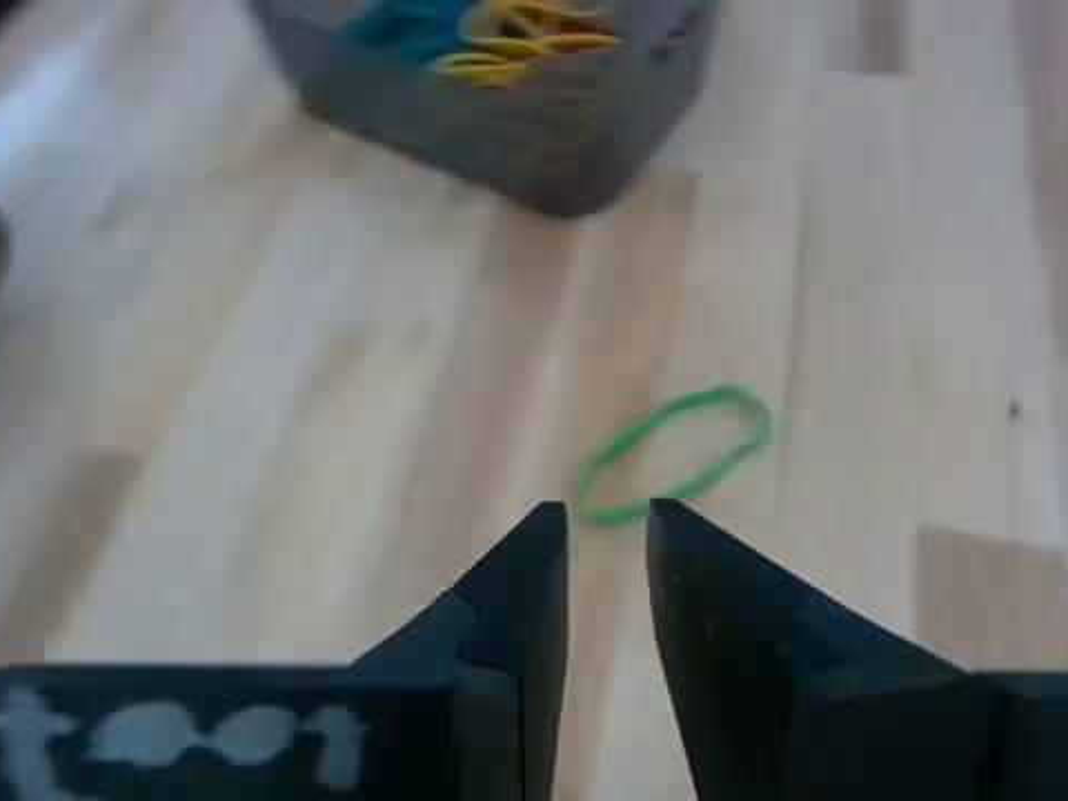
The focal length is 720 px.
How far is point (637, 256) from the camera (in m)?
0.293
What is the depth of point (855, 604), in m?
0.218
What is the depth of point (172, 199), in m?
0.327
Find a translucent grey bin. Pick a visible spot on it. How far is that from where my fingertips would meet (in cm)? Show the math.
Where the fingertips would meet: pixel (614, 535), depth ≈ 11.0 cm
Translucent grey bin: pixel (550, 141), depth ≈ 26.9 cm
Forward = object depth - fingertip depth = 26.9 - 11.0 = 15.9 cm
Right of the fingertips ≈ -0.9 cm
Down from the fingertips ≈ -11.9 cm
Straight-line distance = √(forward² + right² + down²) = √(15.9² + (-0.9)² + (-11.9)²) = 19.9 cm
